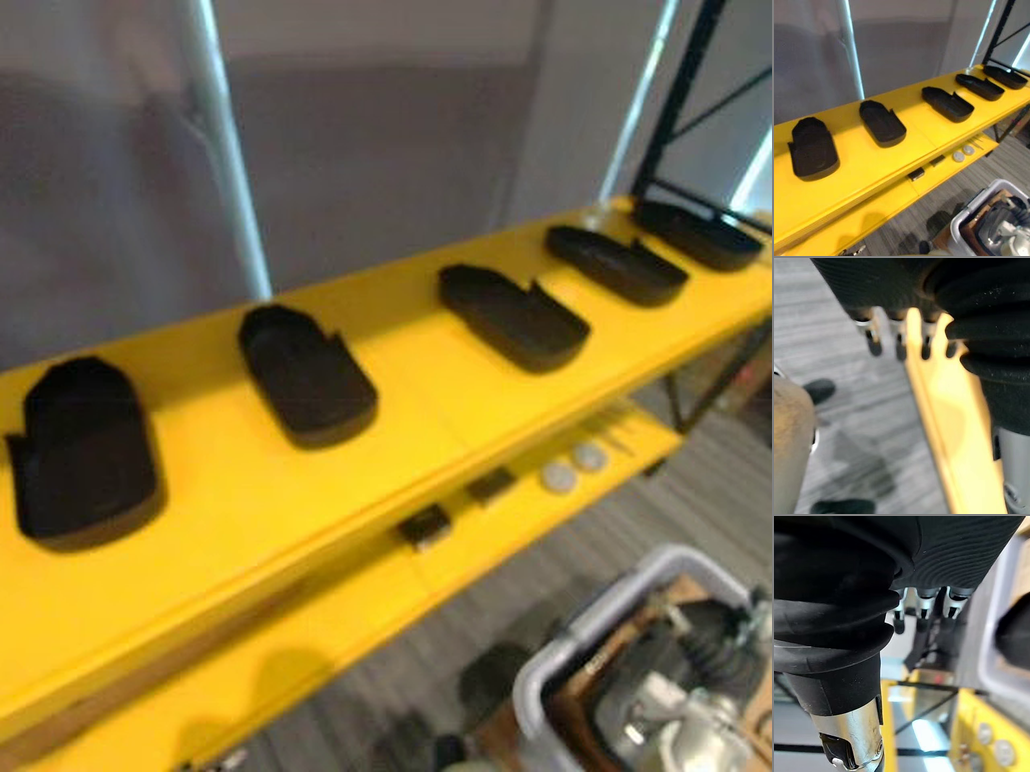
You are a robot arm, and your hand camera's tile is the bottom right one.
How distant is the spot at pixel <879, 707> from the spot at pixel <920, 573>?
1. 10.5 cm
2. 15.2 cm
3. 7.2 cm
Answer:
3. 7.2 cm
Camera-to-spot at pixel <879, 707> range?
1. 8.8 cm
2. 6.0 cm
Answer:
1. 8.8 cm
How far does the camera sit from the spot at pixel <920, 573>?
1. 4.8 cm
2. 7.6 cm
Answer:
2. 7.6 cm
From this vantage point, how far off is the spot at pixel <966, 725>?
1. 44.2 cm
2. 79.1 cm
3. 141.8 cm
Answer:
2. 79.1 cm
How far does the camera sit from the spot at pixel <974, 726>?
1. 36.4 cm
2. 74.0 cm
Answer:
2. 74.0 cm
